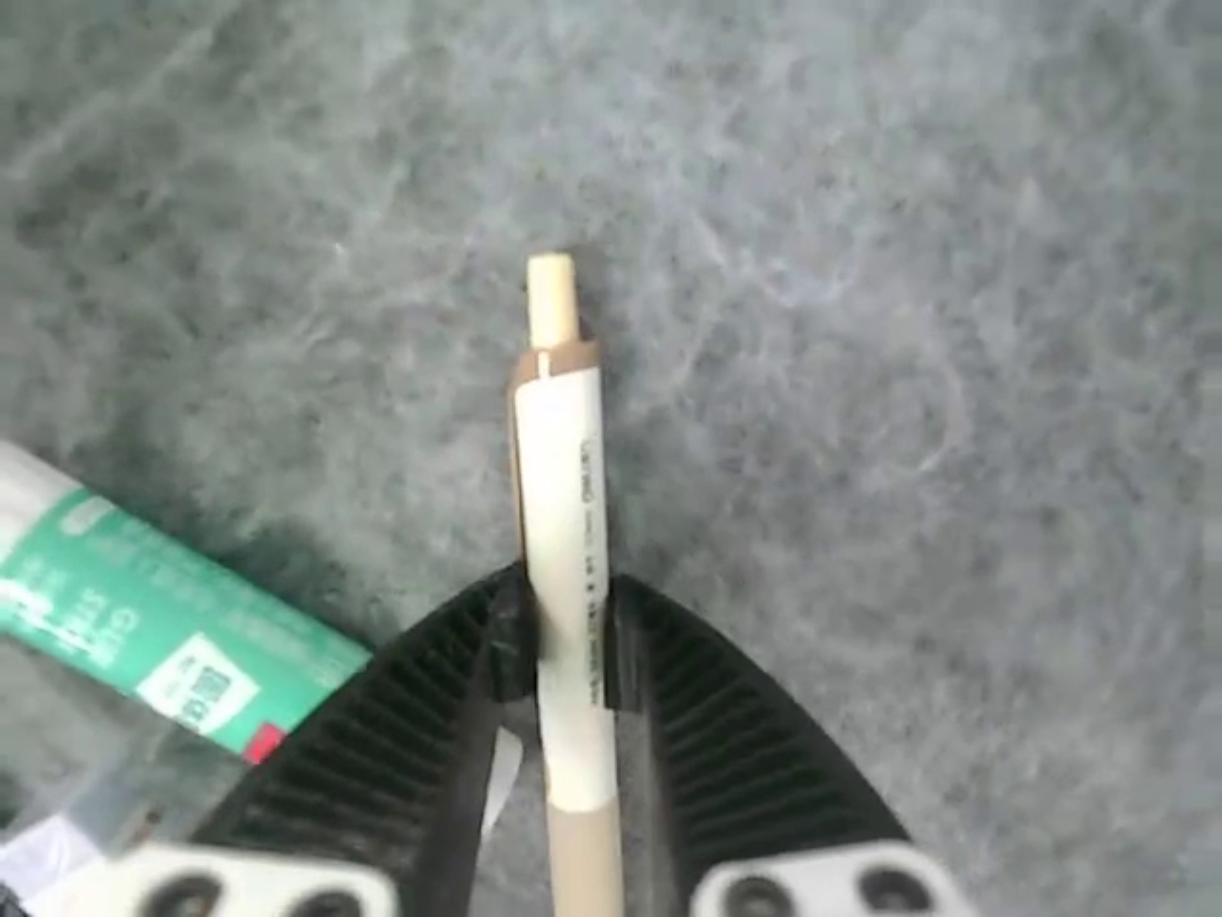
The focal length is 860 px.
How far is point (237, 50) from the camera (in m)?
0.112
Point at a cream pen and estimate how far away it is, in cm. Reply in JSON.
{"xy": [566, 533], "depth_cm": 12.3}
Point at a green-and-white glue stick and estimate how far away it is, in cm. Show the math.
Location: (161, 612)
Opposite edges: (107, 684), (186, 546)
Size in the image = sqrt((186 - 107)**2 + (684 - 546)**2) = 159 px
Actual size ~ 2.2 cm
Depth = focal length * actual size / size in the image = 860 * 2.2 / 159 = 11.9 cm
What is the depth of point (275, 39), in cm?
11.2
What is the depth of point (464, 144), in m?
0.117
